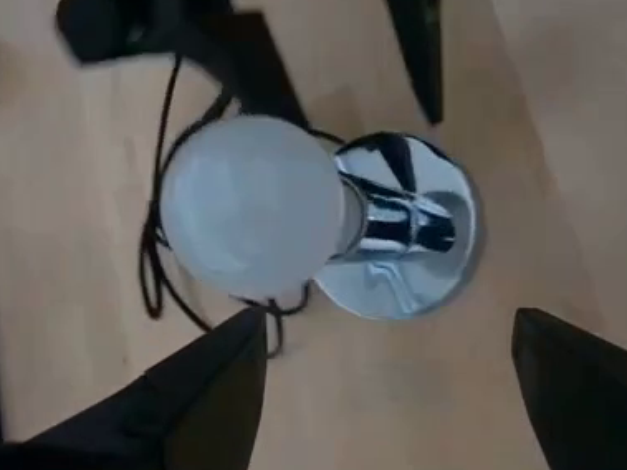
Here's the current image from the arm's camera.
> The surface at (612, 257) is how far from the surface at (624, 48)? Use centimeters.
roughly 9.3cm
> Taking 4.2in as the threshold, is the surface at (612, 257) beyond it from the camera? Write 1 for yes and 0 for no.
1
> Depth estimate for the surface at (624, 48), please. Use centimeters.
It's about 23.0cm away.
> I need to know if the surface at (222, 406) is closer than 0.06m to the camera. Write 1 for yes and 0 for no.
0
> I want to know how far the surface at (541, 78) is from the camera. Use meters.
Maybe 0.248m.
